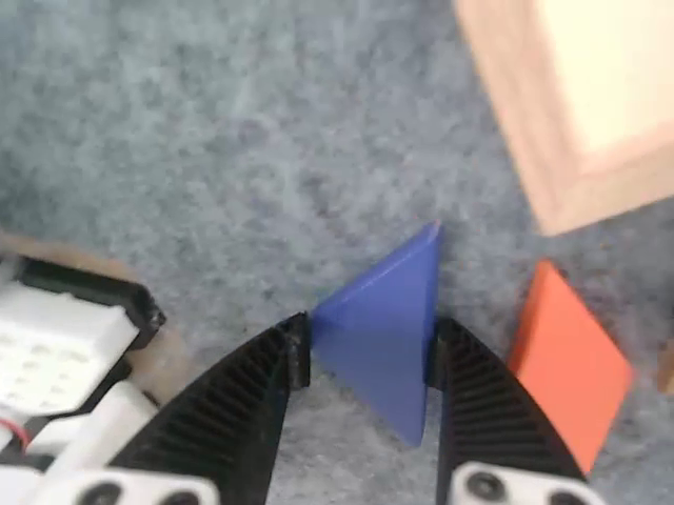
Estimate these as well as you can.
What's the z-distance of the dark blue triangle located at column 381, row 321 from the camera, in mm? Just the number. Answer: 115
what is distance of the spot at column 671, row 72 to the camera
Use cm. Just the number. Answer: 8.3
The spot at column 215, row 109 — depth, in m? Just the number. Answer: 0.104
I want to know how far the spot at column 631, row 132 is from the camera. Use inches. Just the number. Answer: 3.5
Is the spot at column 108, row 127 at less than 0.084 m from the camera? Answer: no
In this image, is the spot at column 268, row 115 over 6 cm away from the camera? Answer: yes
